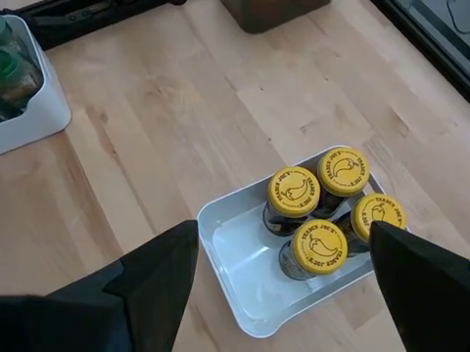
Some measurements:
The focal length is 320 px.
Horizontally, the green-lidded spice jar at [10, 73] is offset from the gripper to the left.
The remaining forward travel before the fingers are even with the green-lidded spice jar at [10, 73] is 26.2 cm.
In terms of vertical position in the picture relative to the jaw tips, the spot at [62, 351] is further down.
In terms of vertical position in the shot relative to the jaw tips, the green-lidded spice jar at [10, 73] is further up.
